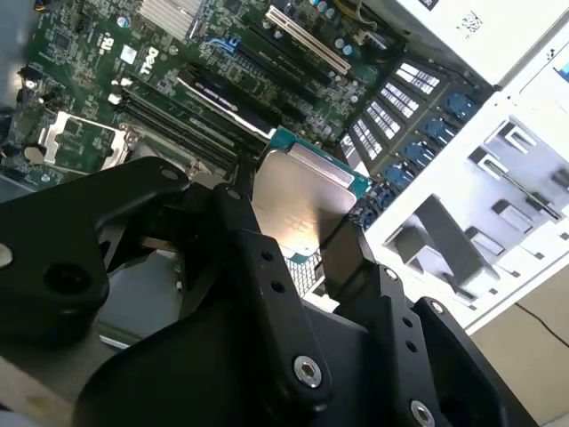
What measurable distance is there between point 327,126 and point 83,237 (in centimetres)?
31.4

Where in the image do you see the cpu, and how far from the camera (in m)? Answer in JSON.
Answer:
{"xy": [298, 203], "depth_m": 0.143}

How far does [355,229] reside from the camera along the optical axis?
142 mm

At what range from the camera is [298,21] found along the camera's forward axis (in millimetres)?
307

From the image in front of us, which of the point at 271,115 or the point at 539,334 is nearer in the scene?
the point at 271,115

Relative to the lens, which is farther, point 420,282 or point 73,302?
point 420,282

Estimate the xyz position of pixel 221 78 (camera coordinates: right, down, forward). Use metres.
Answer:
(-0.059, -0.128, 0.334)

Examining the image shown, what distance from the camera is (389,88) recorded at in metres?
0.315

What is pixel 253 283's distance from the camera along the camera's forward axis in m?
0.076

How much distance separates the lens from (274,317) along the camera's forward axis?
0.227 ft

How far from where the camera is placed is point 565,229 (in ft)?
1.508

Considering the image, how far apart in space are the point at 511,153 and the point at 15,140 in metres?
0.537

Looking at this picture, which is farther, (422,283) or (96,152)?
(422,283)

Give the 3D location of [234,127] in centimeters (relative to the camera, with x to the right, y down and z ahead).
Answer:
(-5.0, -8.7, 35.8)

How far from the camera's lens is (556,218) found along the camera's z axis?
415 mm

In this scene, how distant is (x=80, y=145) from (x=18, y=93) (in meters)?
0.069

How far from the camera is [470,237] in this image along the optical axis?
44.4cm
